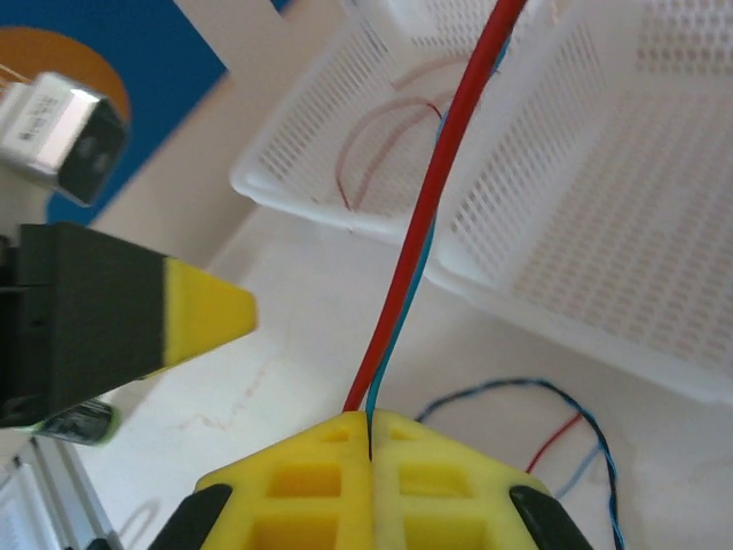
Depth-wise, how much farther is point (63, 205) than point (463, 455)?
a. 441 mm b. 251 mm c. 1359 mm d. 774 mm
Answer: a
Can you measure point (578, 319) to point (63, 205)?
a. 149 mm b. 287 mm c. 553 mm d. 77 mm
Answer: c
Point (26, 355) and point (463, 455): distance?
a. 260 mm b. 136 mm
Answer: b
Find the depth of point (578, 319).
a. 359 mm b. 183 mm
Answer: a
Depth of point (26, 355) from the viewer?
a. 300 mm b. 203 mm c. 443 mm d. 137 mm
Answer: d
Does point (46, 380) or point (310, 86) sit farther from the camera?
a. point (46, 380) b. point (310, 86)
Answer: b
